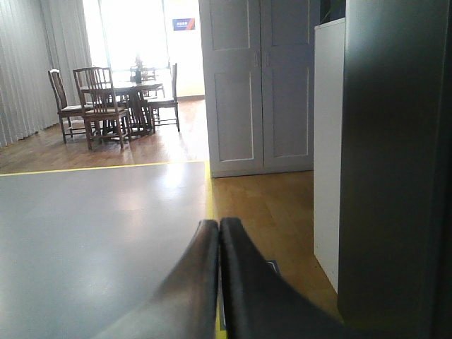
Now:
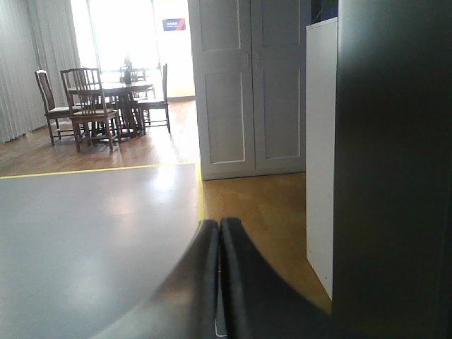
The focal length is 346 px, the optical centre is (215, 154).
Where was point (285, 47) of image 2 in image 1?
[294, 47]
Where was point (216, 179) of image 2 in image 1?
[225, 176]
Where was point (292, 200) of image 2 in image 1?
[299, 197]
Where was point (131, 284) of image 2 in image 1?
[142, 276]
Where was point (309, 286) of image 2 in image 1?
[316, 280]
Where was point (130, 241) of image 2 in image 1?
[141, 236]
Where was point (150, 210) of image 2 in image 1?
[161, 206]
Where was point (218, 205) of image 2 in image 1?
[227, 202]
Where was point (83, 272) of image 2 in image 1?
[97, 265]
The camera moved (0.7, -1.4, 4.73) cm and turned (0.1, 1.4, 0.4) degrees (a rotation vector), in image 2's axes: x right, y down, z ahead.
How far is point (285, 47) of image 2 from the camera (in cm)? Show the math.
Match in image 1: (294, 47)
Lens distortion: small
Without the rotation = (294, 47) rotated by (-0.1, -1.4, -0.4) degrees = (284, 48)
Disparity in x = 284 - 285 = -1 px, too small to triangulate
Depth ≈ 262.9 cm
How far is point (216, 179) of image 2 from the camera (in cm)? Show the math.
Match in image 1: (225, 176)
Lens distortion: small
Without the rotation = (225, 176) rotated by (-0.1, -1.4, -0.4) degrees = (217, 177)
Disparity in y = 177 - 179 = -2 px, too small to triangulate
Depth ≈ 291.7 cm
